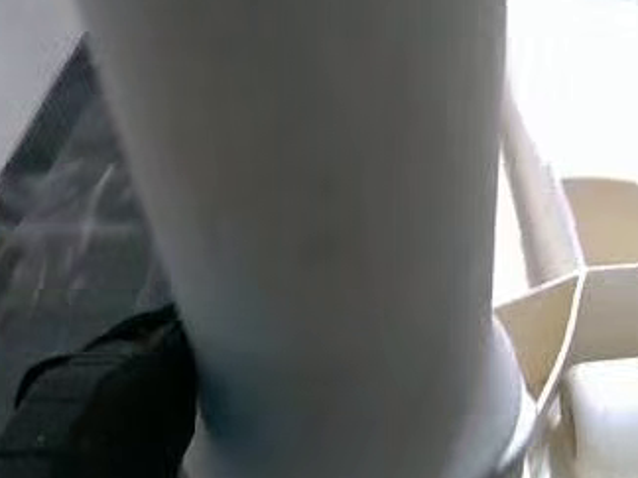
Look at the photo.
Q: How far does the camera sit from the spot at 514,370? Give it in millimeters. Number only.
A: 115
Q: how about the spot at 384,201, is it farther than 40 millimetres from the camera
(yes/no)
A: yes
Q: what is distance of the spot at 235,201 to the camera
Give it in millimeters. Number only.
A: 70
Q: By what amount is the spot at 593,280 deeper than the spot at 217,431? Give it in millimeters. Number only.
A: 52
